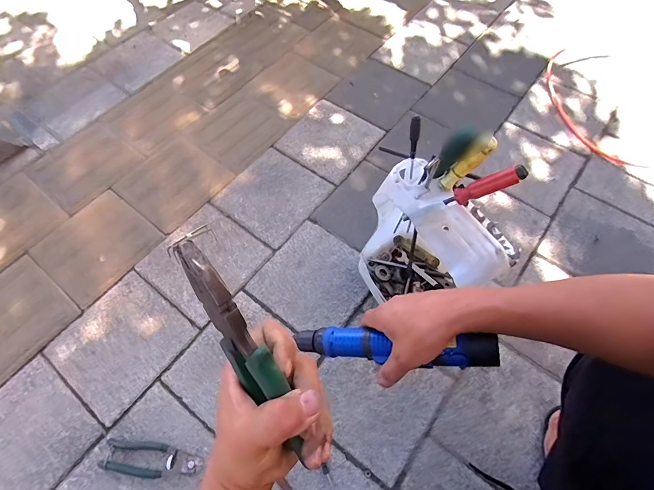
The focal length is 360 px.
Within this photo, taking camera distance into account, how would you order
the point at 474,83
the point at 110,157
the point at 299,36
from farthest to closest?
the point at 299,36 → the point at 474,83 → the point at 110,157

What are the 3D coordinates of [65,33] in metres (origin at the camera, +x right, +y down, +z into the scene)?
(-0.942, -0.760, 1.279)

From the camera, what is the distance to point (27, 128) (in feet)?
3.528

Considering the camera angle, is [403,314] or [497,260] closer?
[403,314]

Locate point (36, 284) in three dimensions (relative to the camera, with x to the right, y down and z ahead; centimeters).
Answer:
(-68.9, 9.4, 84.5)

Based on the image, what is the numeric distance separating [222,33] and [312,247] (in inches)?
36.53

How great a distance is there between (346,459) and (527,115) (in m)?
1.042

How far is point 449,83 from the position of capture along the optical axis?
1.137m

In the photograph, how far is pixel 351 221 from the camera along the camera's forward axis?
3.033 feet

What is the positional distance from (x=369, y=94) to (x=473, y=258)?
79.4cm

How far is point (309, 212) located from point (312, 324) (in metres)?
0.296

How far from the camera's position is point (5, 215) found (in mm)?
937

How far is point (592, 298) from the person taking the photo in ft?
1.066

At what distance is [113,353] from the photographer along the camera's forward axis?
0.773 m

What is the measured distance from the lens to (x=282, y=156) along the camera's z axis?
1021mm

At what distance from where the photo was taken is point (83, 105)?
1.118 metres

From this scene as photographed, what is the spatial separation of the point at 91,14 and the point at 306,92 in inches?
36.00

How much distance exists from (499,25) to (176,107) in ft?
3.683

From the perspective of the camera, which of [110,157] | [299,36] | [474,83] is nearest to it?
[110,157]

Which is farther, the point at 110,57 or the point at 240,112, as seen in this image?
the point at 110,57

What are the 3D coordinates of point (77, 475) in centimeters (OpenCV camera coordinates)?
(-46.6, 43.1, 66.3)

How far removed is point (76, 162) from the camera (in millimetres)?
1013

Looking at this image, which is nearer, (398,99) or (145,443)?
(145,443)
